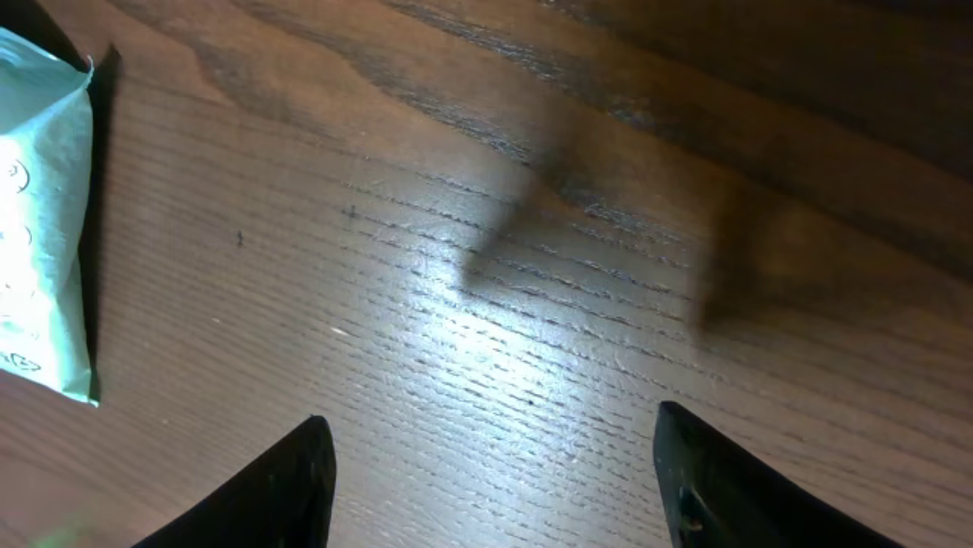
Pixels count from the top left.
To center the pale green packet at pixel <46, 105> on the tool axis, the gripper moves 11.1 centimetres left and 5.8 centimetres up.
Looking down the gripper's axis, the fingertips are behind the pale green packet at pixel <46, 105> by 5.8 centimetres.
